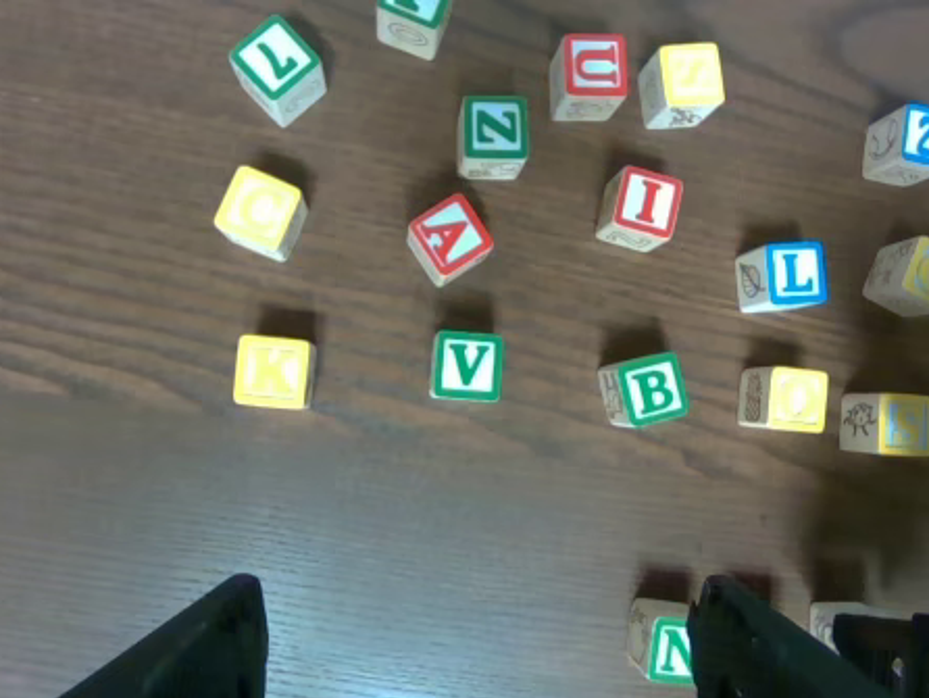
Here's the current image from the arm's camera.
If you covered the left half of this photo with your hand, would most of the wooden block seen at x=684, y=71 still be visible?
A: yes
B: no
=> A
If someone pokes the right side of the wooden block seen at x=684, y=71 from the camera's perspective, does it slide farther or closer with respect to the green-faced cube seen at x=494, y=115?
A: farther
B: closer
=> B
